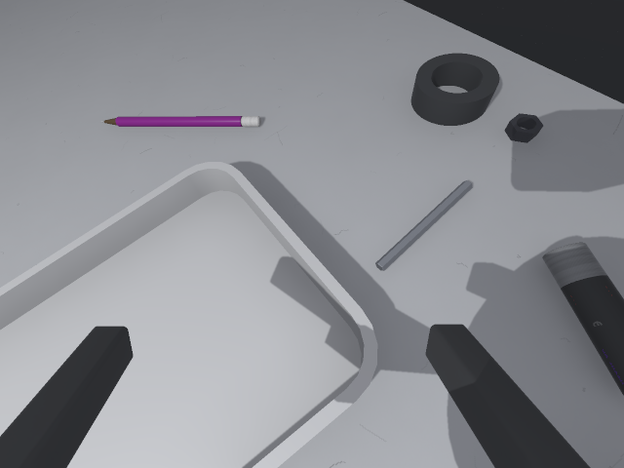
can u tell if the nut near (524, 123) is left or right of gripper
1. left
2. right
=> 2. right
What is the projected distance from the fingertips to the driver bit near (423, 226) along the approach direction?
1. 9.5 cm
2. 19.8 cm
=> 1. 9.5 cm
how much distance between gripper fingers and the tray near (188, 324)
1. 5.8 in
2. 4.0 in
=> 2. 4.0 in
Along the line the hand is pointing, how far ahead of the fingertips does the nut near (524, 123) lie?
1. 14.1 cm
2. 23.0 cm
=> 1. 14.1 cm
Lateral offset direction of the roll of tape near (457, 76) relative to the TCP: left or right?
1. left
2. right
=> 2. right
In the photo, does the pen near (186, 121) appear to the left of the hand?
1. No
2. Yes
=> 2. Yes
